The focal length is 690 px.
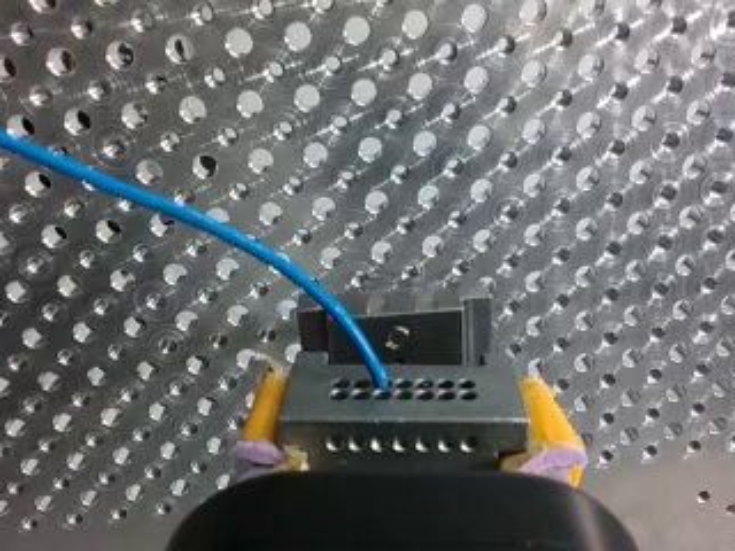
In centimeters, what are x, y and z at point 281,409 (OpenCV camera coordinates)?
(-1.5, 2.4, 12.1)

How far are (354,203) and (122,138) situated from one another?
0.085 meters

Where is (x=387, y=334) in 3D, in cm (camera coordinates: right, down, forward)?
(0.4, 1.1, 13.4)

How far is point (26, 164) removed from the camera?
0.829 feet

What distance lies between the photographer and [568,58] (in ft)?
0.791

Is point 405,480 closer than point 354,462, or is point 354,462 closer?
point 405,480

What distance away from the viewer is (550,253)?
26.8 centimetres

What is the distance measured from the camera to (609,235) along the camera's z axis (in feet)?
0.873

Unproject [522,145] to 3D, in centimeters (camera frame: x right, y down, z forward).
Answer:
(5.7, -4.7, 25.2)

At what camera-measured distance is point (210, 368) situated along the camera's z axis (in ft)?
0.936

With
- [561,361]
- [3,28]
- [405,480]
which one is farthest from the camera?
[561,361]

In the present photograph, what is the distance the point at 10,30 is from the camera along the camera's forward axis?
23.6cm

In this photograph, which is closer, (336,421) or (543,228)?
(336,421)

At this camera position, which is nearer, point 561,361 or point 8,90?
point 8,90

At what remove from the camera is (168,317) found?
0.276 meters

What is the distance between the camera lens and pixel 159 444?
0.298 m

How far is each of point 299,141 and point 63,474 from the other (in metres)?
0.179

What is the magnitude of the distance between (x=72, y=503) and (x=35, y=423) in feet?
0.141

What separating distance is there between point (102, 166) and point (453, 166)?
4.99 inches

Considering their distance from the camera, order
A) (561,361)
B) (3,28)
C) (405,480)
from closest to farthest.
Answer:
(405,480) → (3,28) → (561,361)

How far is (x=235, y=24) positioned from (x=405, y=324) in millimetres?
148

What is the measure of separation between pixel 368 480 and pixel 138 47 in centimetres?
19.9

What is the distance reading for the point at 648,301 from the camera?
0.910 feet
